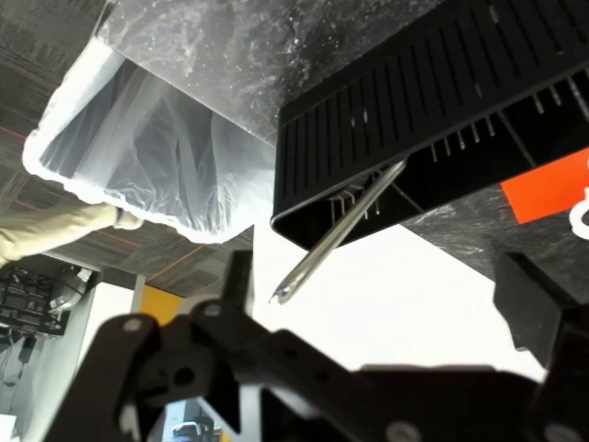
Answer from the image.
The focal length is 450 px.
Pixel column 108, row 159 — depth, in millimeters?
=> 774 mm
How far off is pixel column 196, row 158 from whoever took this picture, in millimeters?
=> 894 mm
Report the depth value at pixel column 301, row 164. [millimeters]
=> 328 mm
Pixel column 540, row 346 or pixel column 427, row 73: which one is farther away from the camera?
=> pixel column 427, row 73
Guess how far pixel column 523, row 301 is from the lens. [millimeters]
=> 143 mm
